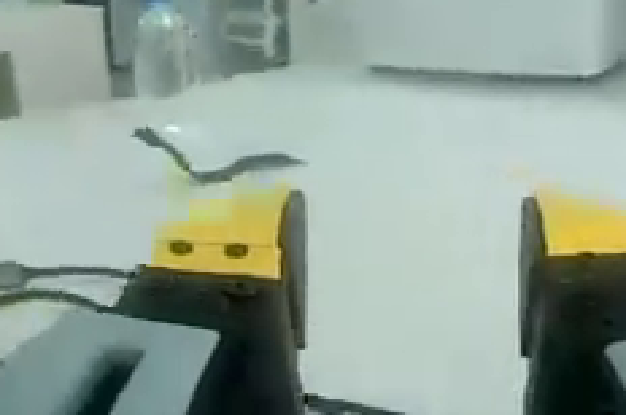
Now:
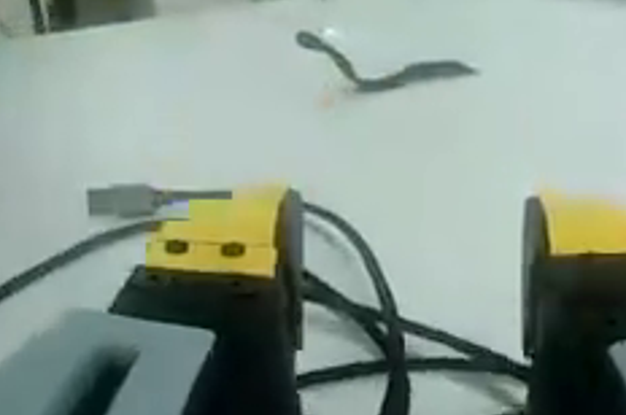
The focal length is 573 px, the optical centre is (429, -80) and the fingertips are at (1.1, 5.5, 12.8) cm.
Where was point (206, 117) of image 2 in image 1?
[64, 204]
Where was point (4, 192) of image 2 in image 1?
out of view
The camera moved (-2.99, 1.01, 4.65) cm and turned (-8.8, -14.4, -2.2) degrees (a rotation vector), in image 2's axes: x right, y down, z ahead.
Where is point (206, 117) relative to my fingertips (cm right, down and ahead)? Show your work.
Match in image 1: (64, 204)
Lens distortion: too large to triangulate
Estimated depth ≈ 32.0 cm
Right of the camera ≈ -13.8 cm
Down from the camera ≈ 12.2 cm
Offset = (right, down, depth) − fingertips = (-13.8, 12.2, 32.0) − (1.1, 5.5, 12.8) = (-14.9, 6.7, 19.2) cm
Between the fingers? no
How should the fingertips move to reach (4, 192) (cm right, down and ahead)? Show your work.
Match in image 1: out of view, so can't triangulate
Estimated depth ≈ 19.8 cm
Right of the camera ≈ -20.9 cm
Down from the camera ≈ 13.4 cm
Offset = (right, down, depth) − fingertips = (-20.9, 13.4, 19.8) − (1.1, 5.5, 12.8) = (-22.0, 7.9, 7.0) cm
Between the fingers? no
